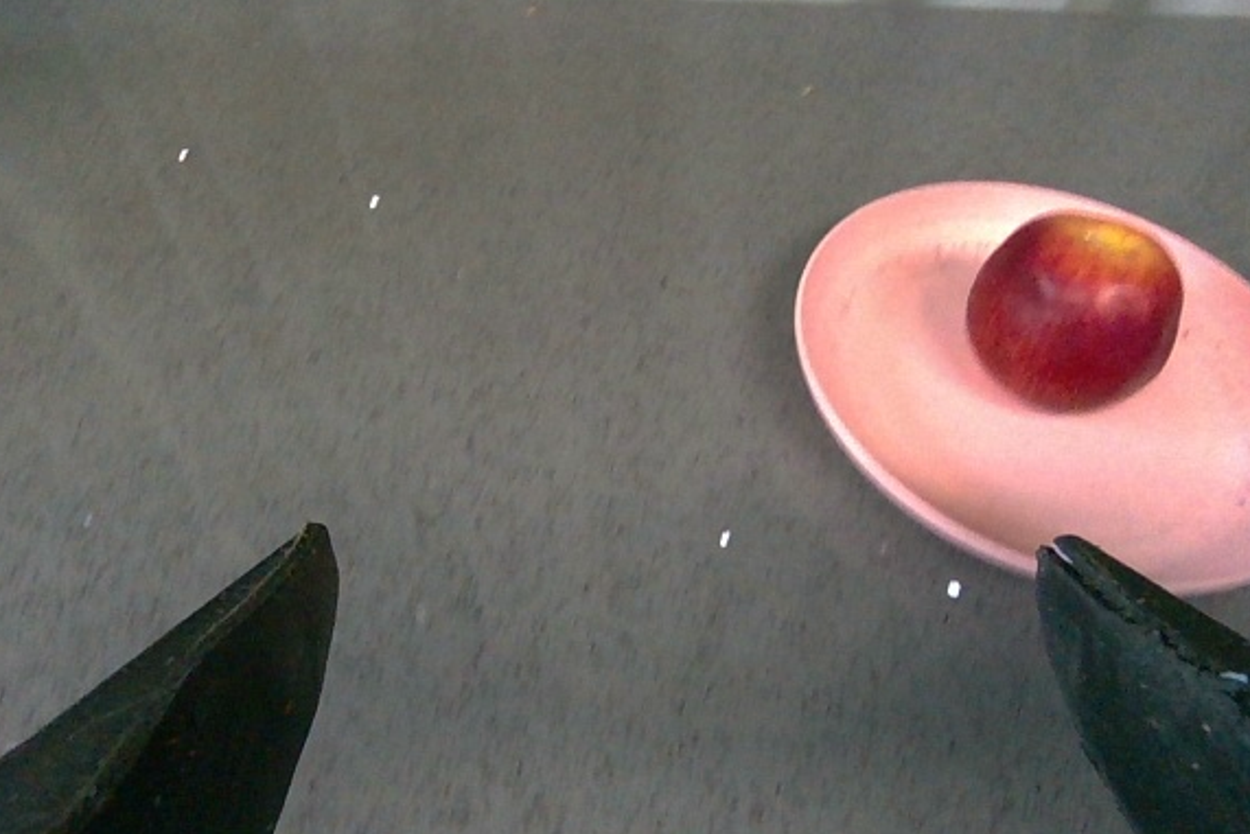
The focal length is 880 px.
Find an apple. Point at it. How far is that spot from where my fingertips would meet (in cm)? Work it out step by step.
Where the fingertips would meet: at (675, 561), depth ≈ 10.2 cm
Apple: at (1073, 305), depth ≈ 33.7 cm
Forward = object depth − fingertip depth = 33.7 − 10.2 = 23.5 cm
Right of the fingertips ≈ 17.6 cm
Down from the fingertips ≈ -5.0 cm
Total distance = √(forward² + right² + down²) = √(23.5² + 17.6² + (-5.0)²) = 29.8 cm
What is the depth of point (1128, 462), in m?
0.360
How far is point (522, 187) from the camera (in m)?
0.486
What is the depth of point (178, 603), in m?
0.317
